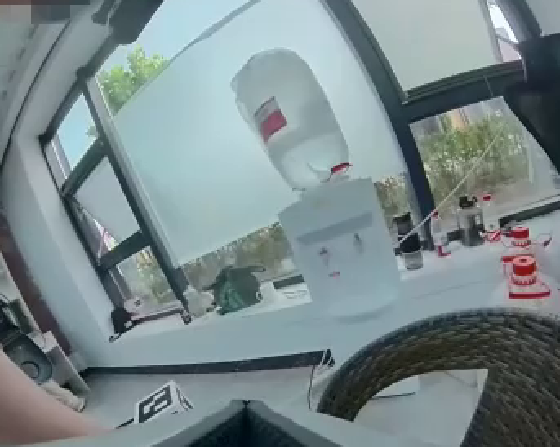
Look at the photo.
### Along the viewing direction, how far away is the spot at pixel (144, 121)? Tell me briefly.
The distance between the lens and the spot at pixel (144, 121) is 1592mm.

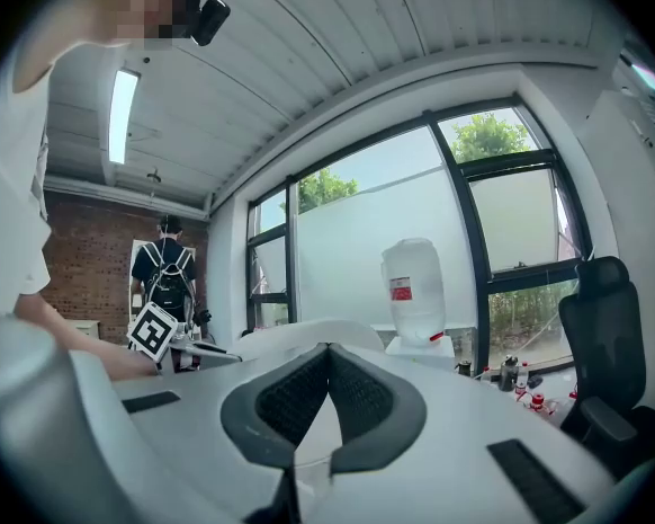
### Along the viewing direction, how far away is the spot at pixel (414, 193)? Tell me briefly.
The distance between the lens and the spot at pixel (414, 193) is 1246mm.

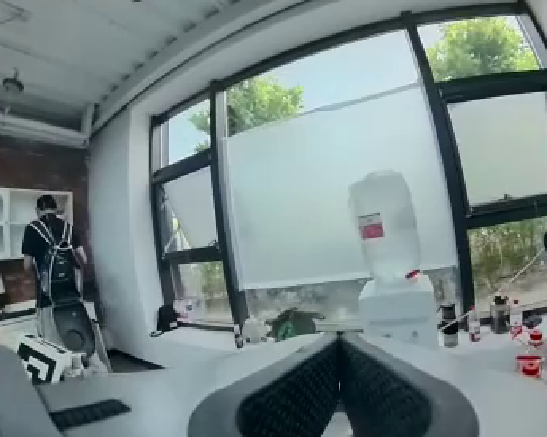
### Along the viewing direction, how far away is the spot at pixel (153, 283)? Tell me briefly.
The distance between the lens and the spot at pixel (153, 283) is 2367mm.

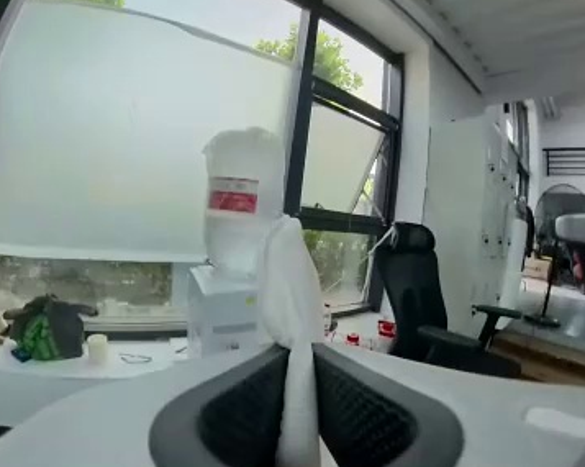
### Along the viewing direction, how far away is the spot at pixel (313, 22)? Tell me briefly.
The distance between the lens and the spot at pixel (313, 22) is 1307mm.

